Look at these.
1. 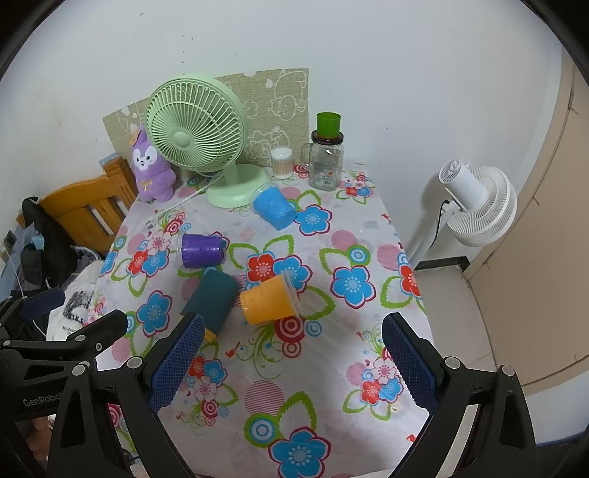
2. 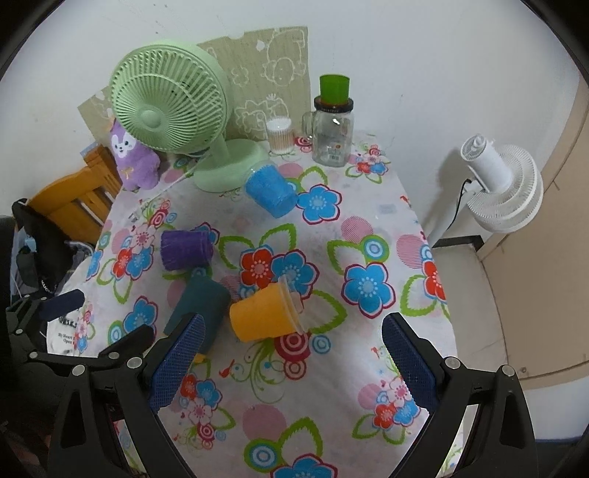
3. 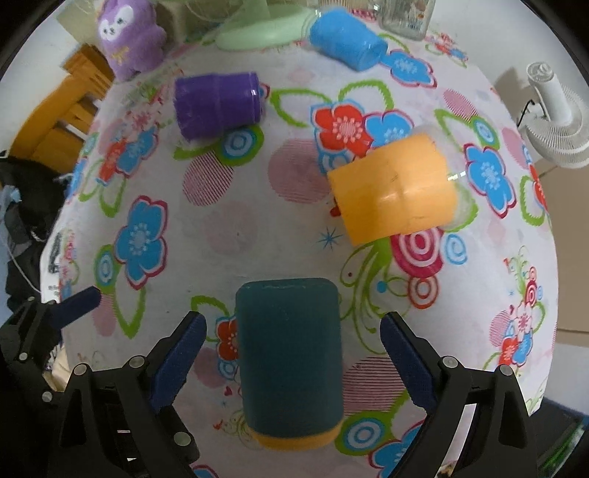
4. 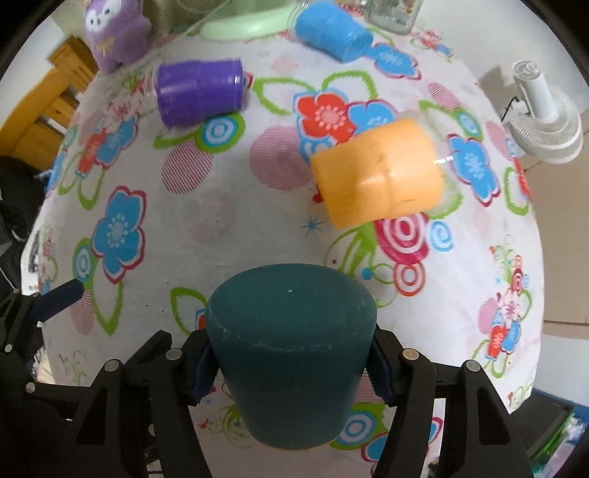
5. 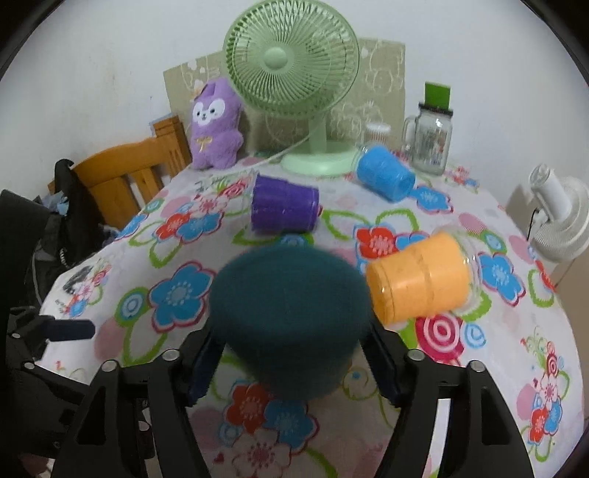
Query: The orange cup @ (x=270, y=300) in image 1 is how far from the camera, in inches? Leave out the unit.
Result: 12.2
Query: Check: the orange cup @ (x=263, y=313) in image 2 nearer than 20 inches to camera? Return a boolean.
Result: true
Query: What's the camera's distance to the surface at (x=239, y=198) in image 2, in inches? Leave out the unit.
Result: 16.5
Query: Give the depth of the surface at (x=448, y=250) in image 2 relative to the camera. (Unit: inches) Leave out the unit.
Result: 44.2
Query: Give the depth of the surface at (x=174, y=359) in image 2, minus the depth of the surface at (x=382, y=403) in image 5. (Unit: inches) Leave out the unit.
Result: -1.9
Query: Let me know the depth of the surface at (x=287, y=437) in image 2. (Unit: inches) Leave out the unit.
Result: 8.6
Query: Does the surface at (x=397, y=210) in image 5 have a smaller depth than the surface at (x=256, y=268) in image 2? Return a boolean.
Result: true
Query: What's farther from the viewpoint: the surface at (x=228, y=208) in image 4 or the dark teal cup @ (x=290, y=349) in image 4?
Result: surface at (x=228, y=208) in image 4
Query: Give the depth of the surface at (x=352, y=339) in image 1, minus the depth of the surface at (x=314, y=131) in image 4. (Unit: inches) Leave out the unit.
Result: 5.9
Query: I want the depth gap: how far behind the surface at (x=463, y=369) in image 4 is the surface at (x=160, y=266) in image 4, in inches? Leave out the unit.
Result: 4.2
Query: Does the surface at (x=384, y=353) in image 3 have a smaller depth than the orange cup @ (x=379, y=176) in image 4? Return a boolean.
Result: false
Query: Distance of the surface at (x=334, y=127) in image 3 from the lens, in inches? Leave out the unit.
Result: 7.3
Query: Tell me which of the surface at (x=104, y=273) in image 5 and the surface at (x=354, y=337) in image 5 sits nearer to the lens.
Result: surface at (x=354, y=337) in image 5
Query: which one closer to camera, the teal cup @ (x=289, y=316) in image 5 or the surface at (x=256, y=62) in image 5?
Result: teal cup @ (x=289, y=316) in image 5
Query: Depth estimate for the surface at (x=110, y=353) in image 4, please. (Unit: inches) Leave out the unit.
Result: 6.2
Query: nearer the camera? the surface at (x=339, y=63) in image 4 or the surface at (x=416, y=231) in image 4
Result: surface at (x=416, y=231) in image 4
